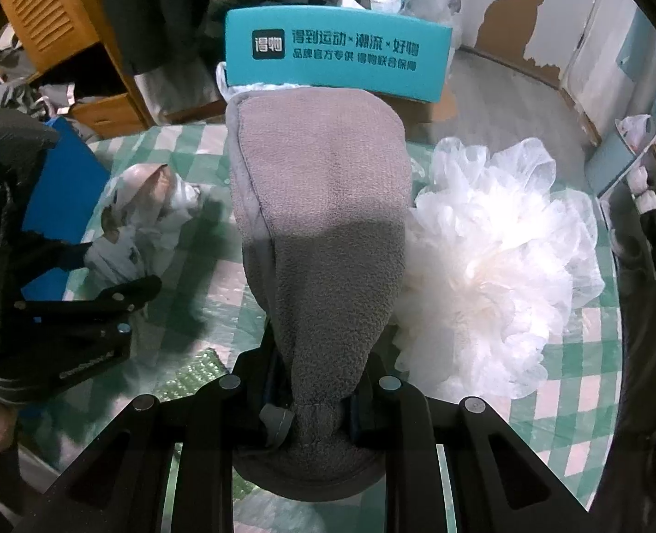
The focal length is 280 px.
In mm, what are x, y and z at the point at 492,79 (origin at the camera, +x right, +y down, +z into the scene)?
(777, -842, 934)

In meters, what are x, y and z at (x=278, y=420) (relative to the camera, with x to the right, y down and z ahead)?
(-0.013, 0.043, 0.070)

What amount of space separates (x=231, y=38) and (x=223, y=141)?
9.20 inches

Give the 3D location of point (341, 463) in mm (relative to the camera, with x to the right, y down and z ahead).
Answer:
(5, 61, 72)

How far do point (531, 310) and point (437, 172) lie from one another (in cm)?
9.9

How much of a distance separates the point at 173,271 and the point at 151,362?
8.2 cm

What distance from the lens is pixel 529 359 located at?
0.361ft

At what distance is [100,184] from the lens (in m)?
0.245

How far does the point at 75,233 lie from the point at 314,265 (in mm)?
297

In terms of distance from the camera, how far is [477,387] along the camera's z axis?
0.139 m

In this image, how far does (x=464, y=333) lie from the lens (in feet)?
0.399

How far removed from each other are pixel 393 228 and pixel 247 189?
6.6cm

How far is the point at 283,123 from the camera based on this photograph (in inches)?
5.43

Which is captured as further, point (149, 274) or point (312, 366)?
point (149, 274)

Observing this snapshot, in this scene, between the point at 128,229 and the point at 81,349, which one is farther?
the point at 128,229

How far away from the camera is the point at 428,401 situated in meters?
0.076

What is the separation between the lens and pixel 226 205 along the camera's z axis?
0.242 meters

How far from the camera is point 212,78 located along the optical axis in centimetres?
63.4

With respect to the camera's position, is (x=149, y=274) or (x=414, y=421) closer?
(x=414, y=421)

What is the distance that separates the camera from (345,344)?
84 mm

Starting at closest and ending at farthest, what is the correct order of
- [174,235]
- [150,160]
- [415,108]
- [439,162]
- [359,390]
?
[359,390]
[439,162]
[174,235]
[150,160]
[415,108]

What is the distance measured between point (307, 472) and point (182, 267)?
0.203 meters

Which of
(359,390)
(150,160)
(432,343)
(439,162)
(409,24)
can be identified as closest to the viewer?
(359,390)
